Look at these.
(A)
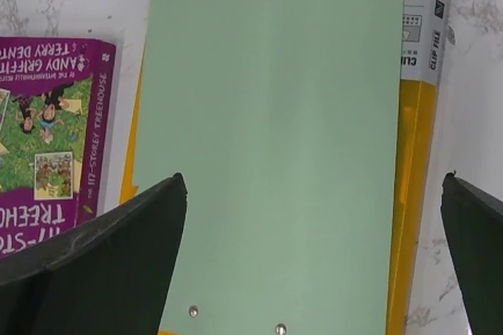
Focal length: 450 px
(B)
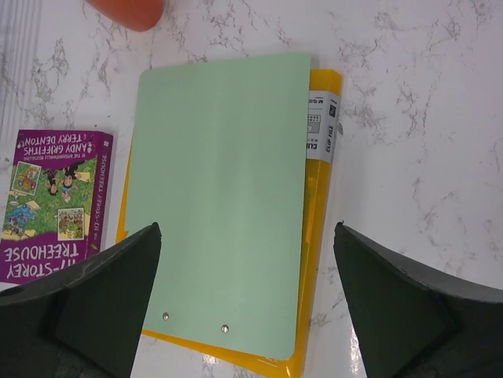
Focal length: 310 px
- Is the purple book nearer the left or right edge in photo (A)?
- Left
